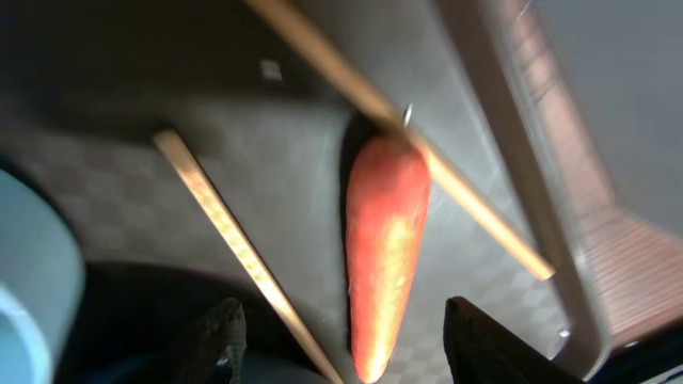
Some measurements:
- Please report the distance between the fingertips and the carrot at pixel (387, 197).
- 4.5 centimeters from the fingertips.
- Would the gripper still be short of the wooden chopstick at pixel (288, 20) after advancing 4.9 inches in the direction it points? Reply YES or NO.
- NO.
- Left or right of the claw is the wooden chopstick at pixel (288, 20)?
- Left.
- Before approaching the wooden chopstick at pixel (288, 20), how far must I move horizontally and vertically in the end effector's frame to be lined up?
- Go 1.7 centimeters left and 7.3 centimeters up.
